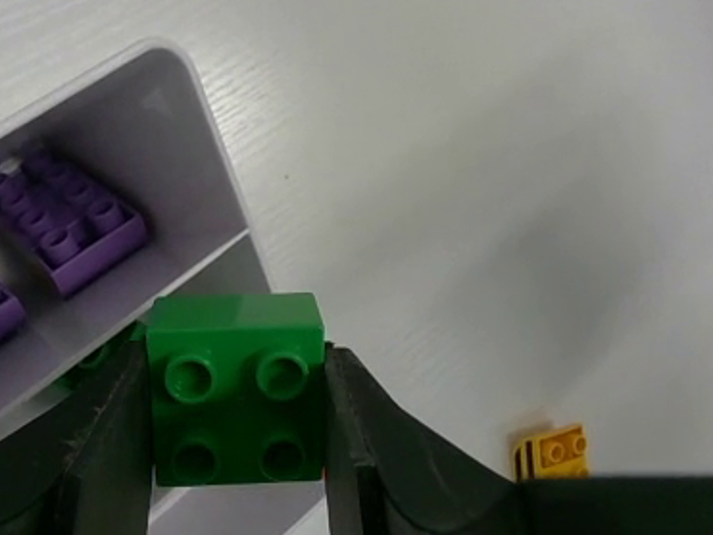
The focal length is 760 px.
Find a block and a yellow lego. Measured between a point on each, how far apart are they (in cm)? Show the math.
Block: pixel (64, 220), depth ≈ 23.0 cm
Yellow lego: pixel (550, 455), depth ≈ 35.5 cm
Gap in the image plane ≈ 22.1 cm
Depth gap = 35.5 - 23.0 = 12.5 cm
Straight-line distance = √(gap in the image plane² + depth gap²) = √(22.1² + 12.5²) = 25.4 cm
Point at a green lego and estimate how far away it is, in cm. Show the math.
Position in the image: (239, 403)
Edges: (234, 297), (239, 482)
Size in the image = √((239 - 234)² + (482 - 297)²) = 185 px
True size ≈ 3.4 cm
Distance from the camera = focal length × true size / size in the image = 760 × 3.4 / 185 = 14.0 cm
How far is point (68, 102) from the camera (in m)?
0.16
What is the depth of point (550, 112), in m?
0.38
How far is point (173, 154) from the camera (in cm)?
18.5
